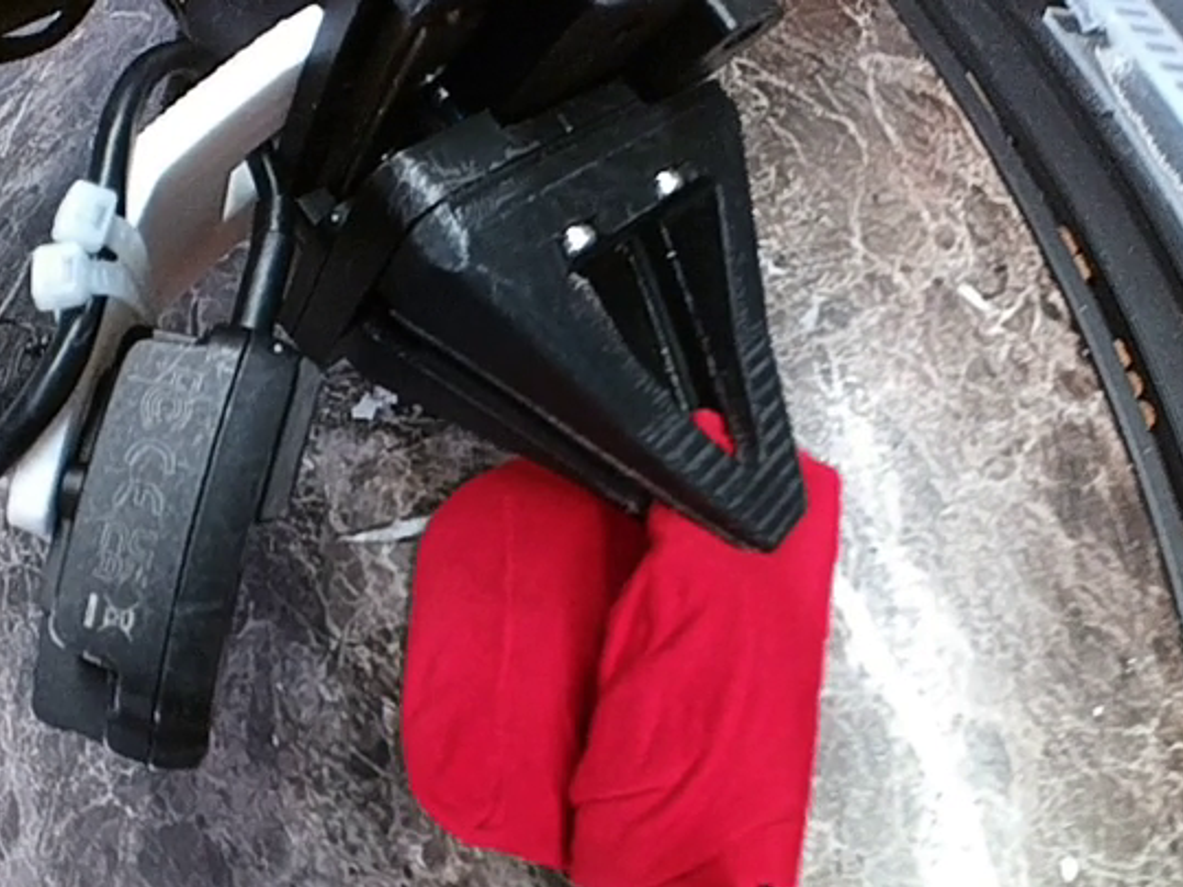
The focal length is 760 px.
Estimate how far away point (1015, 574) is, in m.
0.145
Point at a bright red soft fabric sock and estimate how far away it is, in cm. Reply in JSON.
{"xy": [694, 778], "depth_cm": 11.2}
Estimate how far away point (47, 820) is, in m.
0.144
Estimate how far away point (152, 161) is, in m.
0.067
